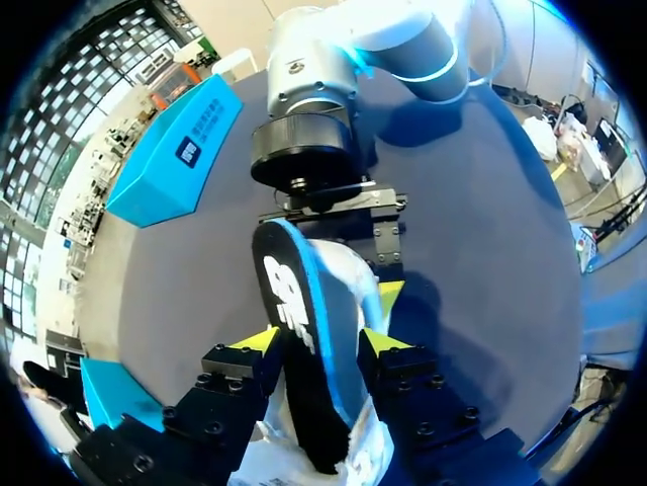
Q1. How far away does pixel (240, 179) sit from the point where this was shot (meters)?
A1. 0.350

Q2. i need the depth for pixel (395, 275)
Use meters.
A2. 0.161

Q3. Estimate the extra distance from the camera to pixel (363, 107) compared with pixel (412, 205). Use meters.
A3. 0.089

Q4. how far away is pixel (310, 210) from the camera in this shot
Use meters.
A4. 0.171

